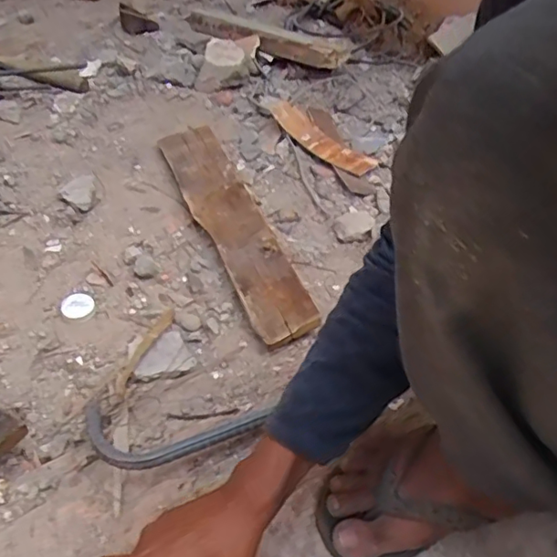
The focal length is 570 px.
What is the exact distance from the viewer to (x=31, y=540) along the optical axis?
48.7 cm

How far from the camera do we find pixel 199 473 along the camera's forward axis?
52.1 cm

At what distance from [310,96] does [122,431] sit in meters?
0.71

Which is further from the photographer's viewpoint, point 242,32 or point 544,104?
point 242,32

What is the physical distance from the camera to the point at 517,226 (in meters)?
0.19

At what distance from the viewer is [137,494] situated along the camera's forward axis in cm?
50.8

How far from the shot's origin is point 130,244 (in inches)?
30.88

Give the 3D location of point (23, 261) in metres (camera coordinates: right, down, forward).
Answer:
(-0.346, -0.023, 0.760)

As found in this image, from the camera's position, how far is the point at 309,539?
0.48 meters

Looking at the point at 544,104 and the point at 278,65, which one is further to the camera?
the point at 278,65

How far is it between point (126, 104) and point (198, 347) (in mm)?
556

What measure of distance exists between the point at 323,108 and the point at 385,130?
0.12 meters

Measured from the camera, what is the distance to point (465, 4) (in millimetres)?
1184

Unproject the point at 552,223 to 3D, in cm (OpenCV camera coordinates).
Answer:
(8.6, -1.7, 18.1)

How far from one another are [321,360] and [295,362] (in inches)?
9.90

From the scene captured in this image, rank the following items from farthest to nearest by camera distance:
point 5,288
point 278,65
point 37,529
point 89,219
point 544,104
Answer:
point 278,65 → point 89,219 → point 5,288 → point 37,529 → point 544,104

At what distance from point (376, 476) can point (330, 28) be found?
1.04 metres

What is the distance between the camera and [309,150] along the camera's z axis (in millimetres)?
948

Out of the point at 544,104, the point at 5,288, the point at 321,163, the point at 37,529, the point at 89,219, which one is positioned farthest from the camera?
the point at 321,163

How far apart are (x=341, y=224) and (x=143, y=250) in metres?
0.29

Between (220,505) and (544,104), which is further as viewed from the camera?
(220,505)

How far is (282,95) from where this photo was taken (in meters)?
1.08

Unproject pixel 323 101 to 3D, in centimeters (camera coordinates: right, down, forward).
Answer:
(8.3, -32.5, 105.8)
